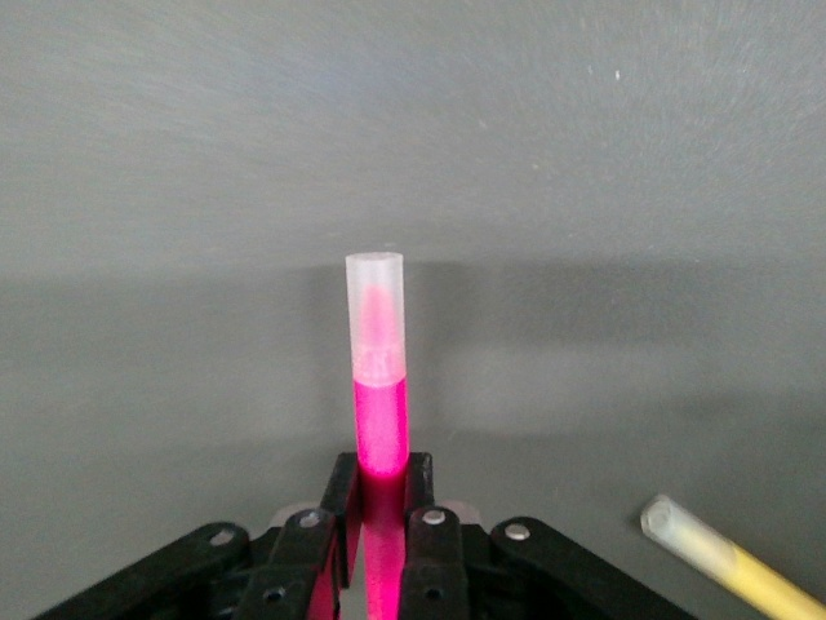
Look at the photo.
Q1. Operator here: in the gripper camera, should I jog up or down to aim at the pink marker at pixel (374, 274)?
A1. up

